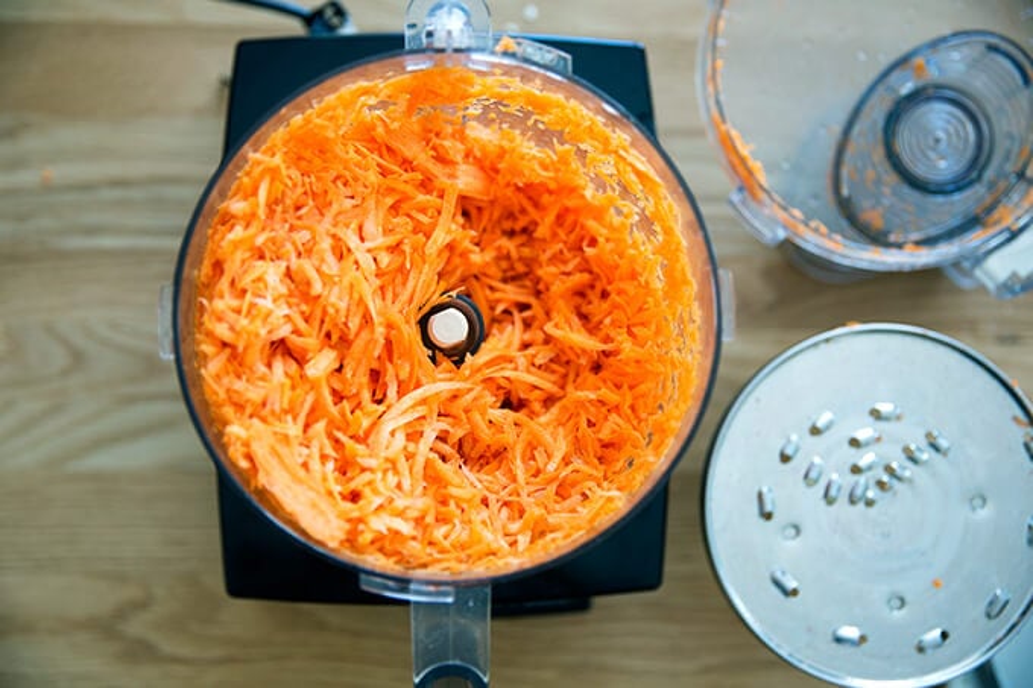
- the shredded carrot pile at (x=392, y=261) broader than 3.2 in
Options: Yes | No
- Yes
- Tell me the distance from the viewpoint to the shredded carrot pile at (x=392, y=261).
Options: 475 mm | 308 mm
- 475 mm
